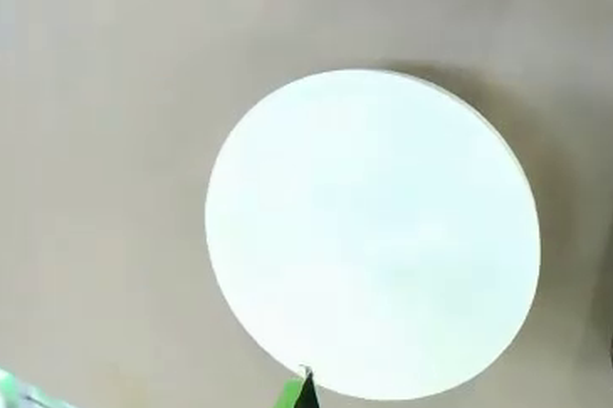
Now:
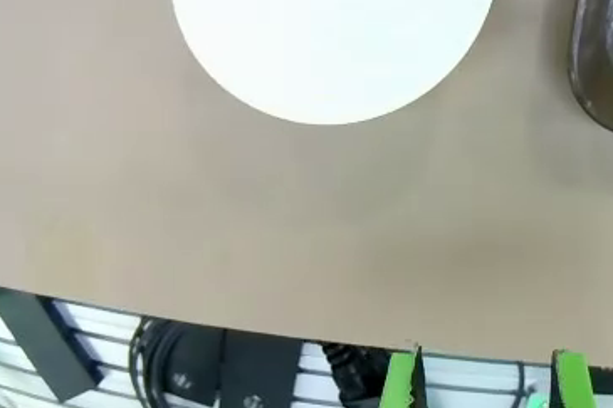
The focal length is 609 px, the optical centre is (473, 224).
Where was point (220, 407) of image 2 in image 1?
out of view
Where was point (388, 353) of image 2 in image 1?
out of view
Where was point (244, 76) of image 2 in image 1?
[287, 343]
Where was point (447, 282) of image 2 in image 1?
out of view
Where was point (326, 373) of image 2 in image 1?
out of view
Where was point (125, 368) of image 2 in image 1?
out of view
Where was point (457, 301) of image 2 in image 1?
out of view
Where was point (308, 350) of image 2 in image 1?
out of view
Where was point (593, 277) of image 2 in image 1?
out of view
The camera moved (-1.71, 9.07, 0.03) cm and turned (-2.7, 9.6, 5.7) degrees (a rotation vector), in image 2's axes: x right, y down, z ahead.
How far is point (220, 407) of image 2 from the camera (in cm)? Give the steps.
Match in image 1: out of view, so can't triangulate
Depth ≈ 45.6 cm
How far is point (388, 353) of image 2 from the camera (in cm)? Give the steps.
Match in image 1: out of view, so can't triangulate
Depth ≈ 44.2 cm
